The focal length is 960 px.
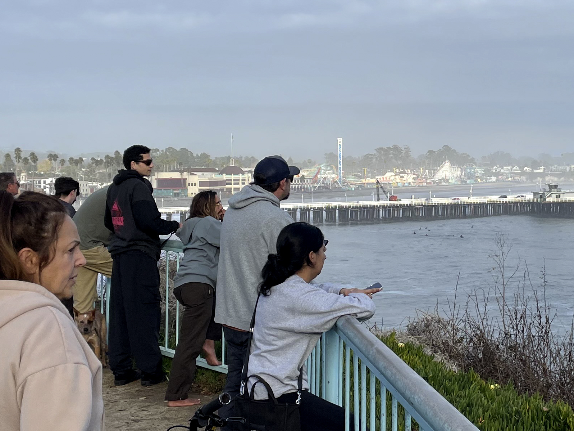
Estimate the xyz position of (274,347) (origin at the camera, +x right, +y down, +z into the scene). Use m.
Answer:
(-0.05, 0.61, 4.45)

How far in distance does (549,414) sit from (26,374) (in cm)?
585

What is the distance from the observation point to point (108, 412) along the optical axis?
7.98 m

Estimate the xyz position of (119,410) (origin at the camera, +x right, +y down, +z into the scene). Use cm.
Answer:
(-135, 159, 799)

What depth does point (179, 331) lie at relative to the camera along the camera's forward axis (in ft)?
26.4

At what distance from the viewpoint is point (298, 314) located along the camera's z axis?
4411 mm

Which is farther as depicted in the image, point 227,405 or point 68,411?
point 227,405

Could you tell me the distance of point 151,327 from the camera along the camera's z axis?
861 cm

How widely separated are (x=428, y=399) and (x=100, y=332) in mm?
7582

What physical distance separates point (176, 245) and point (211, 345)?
4.13 ft

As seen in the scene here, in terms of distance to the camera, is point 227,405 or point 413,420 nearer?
point 413,420

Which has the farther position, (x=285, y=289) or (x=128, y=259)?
(x=128, y=259)

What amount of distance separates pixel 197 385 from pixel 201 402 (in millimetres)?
493

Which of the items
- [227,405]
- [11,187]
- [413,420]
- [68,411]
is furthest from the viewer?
[11,187]

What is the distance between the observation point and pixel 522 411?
7.41 metres

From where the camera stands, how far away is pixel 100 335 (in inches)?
392

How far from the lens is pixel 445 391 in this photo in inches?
324

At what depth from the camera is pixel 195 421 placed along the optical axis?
3115 mm

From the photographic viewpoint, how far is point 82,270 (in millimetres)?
9413

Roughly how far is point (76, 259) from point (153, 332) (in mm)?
6095

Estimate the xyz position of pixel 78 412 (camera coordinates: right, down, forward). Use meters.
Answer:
(-0.46, 0.45, 2.24)

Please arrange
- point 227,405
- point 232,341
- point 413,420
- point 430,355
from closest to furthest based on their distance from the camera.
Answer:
1. point 413,420
2. point 227,405
3. point 232,341
4. point 430,355

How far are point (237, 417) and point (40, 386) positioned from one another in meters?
2.20
